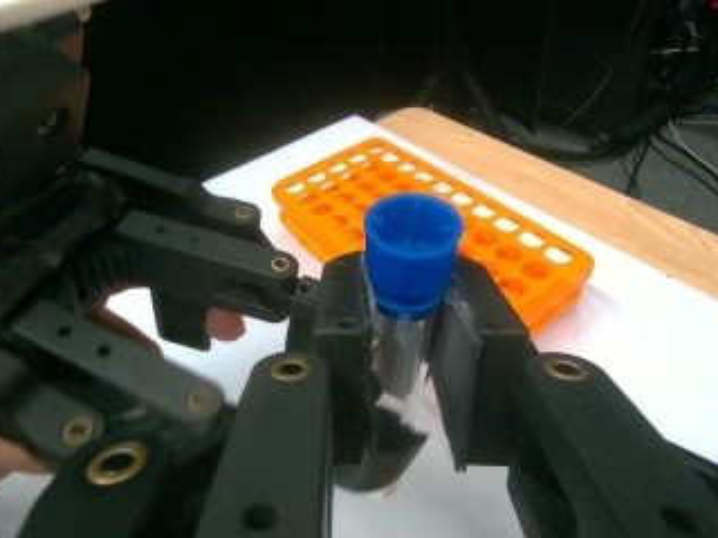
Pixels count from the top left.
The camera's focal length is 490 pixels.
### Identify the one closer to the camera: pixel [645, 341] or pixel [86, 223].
Pixel [86, 223]

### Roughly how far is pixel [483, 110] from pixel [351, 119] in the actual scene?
Approximately 108.3 centimetres

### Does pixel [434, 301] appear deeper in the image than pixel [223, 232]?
No

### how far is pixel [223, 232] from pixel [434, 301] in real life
Approximately 8.8 centimetres

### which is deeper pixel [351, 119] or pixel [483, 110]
Pixel [483, 110]

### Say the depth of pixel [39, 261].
Approximately 11.9 centimetres

